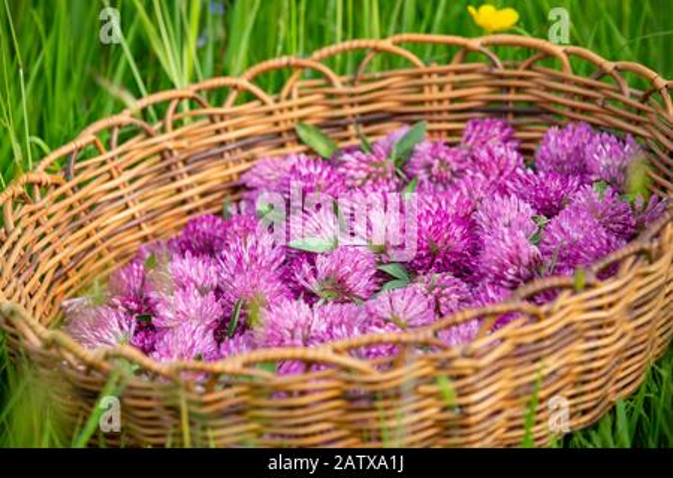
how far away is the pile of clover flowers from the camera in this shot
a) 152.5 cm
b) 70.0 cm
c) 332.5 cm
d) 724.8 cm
b) 70.0 cm
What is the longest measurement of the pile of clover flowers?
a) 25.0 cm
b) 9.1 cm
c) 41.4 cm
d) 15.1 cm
a) 25.0 cm
